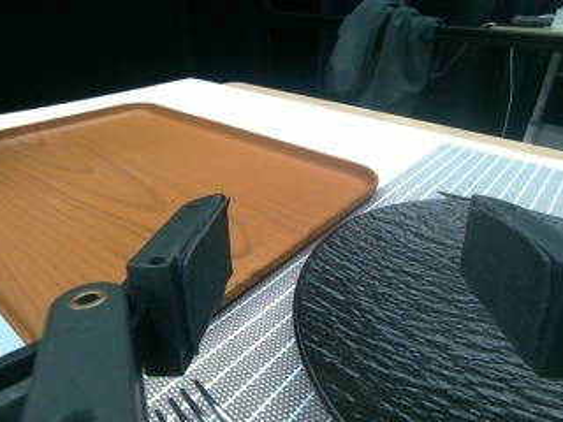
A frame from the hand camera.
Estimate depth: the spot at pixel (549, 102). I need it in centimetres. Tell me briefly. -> Estimated at 139.6 centimeters.
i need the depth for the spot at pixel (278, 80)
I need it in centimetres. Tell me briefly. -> Approximately 162.1 centimeters.
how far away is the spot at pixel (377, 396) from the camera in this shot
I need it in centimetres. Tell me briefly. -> It's 14.3 centimeters away.
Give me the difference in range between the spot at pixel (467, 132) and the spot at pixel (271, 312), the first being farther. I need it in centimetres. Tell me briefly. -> Close to 29.3 centimeters.
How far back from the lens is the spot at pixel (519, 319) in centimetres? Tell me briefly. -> Looks like 7.4 centimeters.
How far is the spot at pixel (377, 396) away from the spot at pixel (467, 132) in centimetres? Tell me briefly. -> About 45.5 centimeters apart.
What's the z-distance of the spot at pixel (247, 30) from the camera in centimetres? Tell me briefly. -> Maybe 157.7 centimeters.
